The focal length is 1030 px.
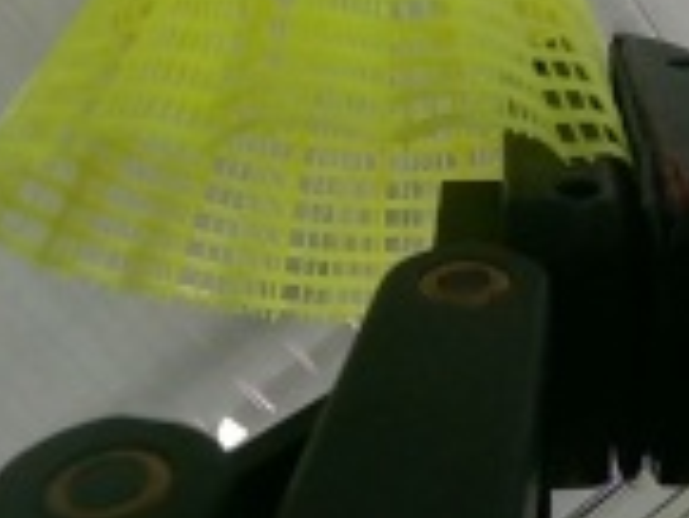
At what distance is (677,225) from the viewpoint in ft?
0.263

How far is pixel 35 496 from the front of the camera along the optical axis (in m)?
0.065

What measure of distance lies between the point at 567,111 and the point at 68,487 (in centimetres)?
5.6

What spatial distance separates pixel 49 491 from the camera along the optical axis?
65 millimetres

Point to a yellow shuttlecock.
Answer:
[296, 68]

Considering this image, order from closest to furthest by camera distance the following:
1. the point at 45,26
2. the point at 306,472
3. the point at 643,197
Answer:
the point at 306,472 < the point at 643,197 < the point at 45,26

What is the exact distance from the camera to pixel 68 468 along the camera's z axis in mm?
67

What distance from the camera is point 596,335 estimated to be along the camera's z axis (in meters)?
0.087

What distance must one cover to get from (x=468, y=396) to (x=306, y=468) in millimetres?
11

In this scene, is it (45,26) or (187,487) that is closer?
(187,487)

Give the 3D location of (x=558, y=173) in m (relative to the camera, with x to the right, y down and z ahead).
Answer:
(0.019, -0.008, 0.091)

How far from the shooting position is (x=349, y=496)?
0.198ft

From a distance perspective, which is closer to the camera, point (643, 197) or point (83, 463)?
point (83, 463)

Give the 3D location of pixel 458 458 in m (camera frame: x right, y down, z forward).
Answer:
(0.007, 0.012, 0.062)

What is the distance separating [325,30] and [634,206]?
3.2 centimetres

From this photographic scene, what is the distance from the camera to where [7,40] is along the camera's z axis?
16.3cm

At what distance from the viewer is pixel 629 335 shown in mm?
87

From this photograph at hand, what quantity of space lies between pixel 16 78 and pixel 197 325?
0.155ft
